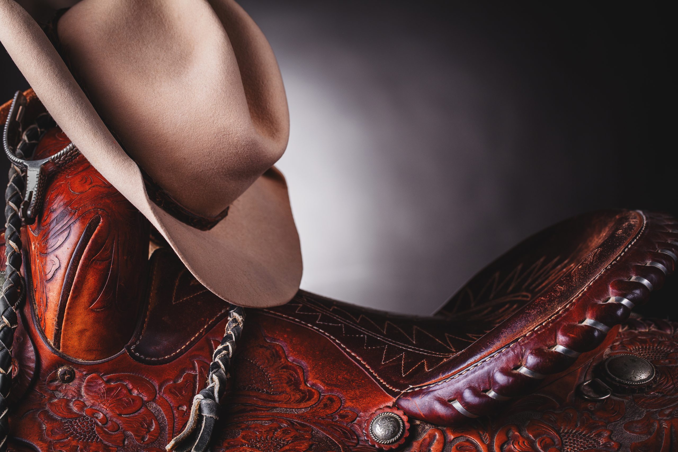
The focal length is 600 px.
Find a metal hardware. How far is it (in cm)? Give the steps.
Location: (628, 372)
Edges: (603, 368), (654, 378)
Span in the image = sqrt((654 - 603)**2 + (378 - 368)**2) = 52 px
Physical span ~ 4.0 cm
Depth = focal length * physical span / span in the image = 600 * 4.0 / 52 = 46.2 cm
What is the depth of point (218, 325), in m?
0.455
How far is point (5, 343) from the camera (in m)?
0.392
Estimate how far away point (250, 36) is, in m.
0.525
